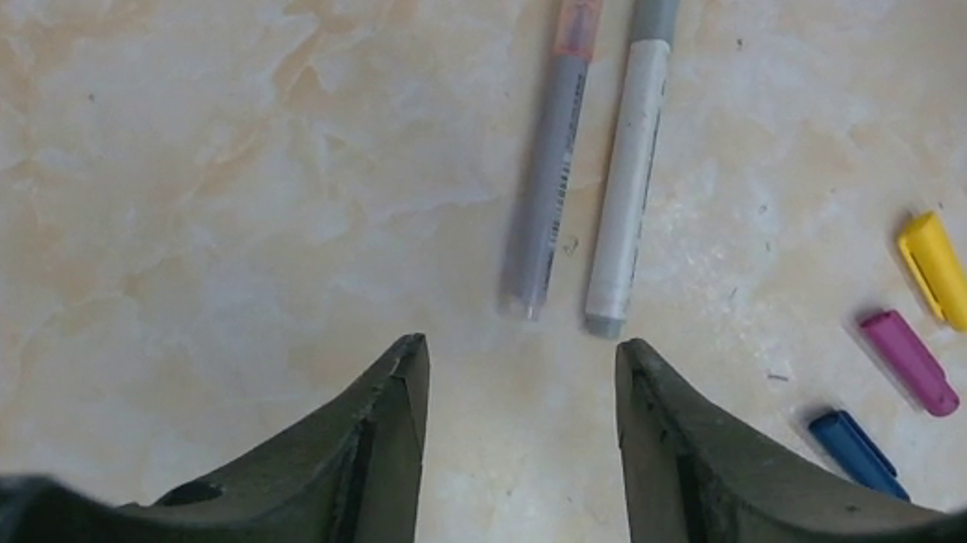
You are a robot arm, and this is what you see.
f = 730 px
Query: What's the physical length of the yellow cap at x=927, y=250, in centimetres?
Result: About 4.2 centimetres
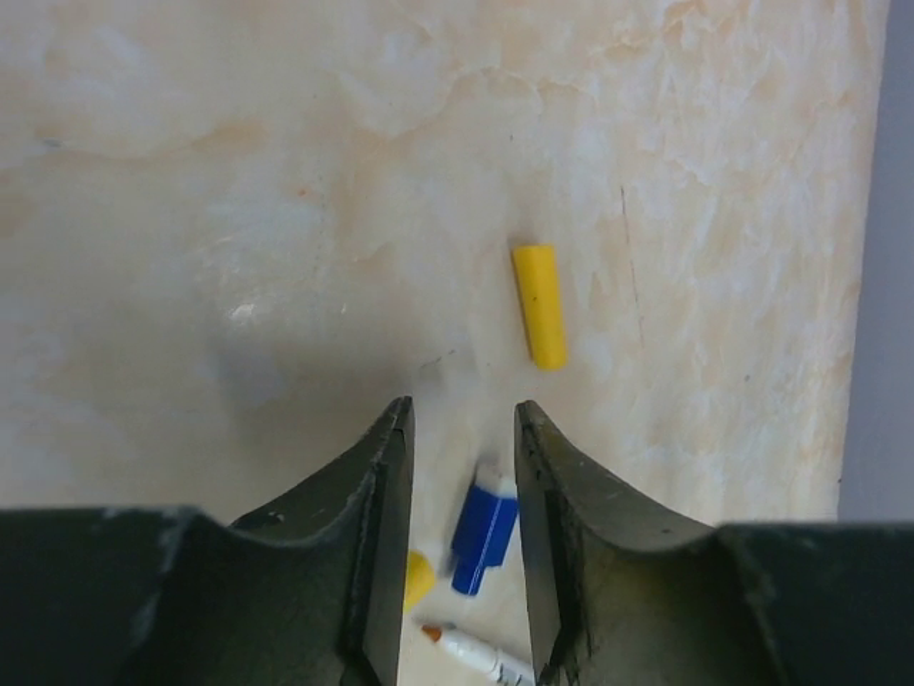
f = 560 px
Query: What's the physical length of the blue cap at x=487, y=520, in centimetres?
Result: About 3.9 centimetres
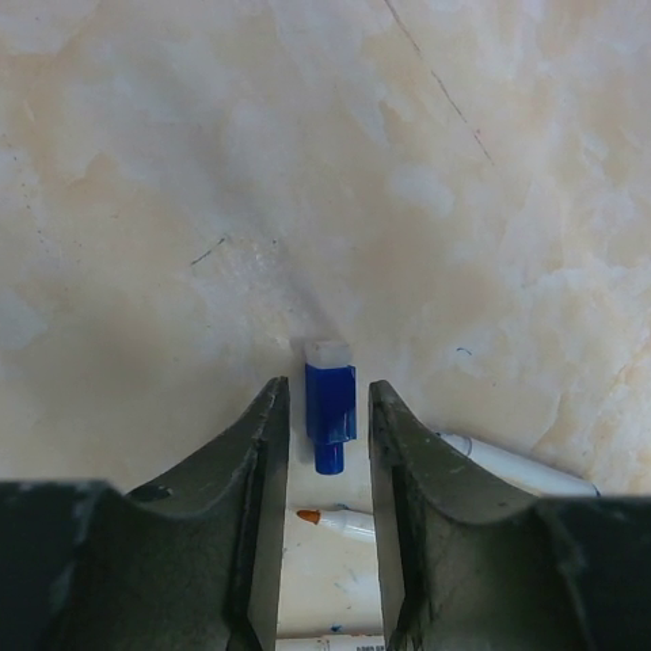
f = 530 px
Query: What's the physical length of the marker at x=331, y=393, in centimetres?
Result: About 4.0 centimetres
